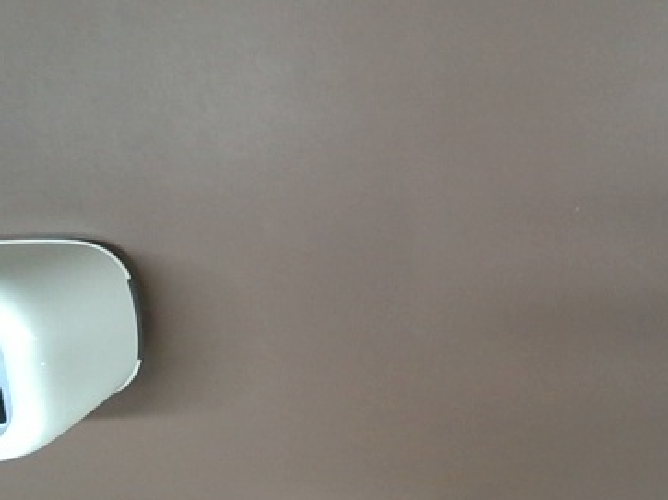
<question>The point at column 357, row 292 closer than 0.27 m to the lens?
(A) No
(B) Yes</question>
<answer>A</answer>
<question>does the point at column 530, row 238 exceed 0.97 m in distance from the camera
(A) No
(B) Yes</question>
<answer>A</answer>
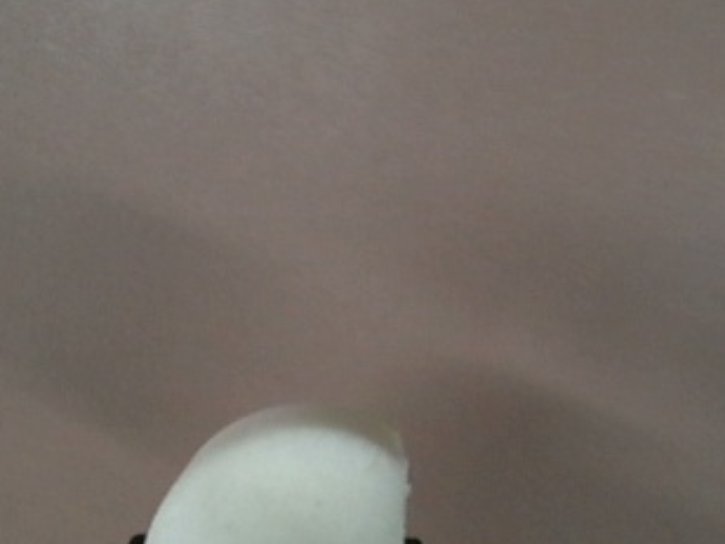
<question>The point at column 431, row 542 closer than 0.5 m to the lens?
(A) Yes
(B) No</question>
<answer>A</answer>
<question>does the point at column 366, row 114 exceed 0.6 m in distance from the camera
(A) No
(B) Yes</question>
<answer>A</answer>
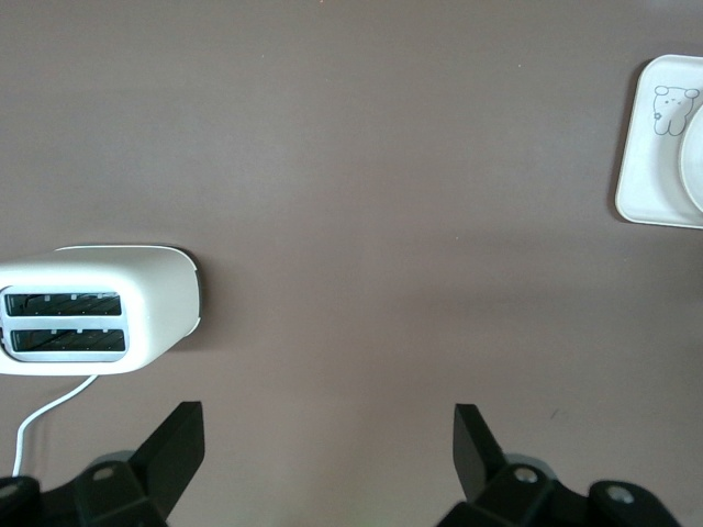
<question>The point at column 555, row 467 closer than 0.33 m to the lens?
(A) No
(B) Yes</question>
<answer>A</answer>
<question>does the point at column 342, row 477 exceed 0.4 m in distance from the camera
(A) No
(B) Yes</question>
<answer>B</answer>
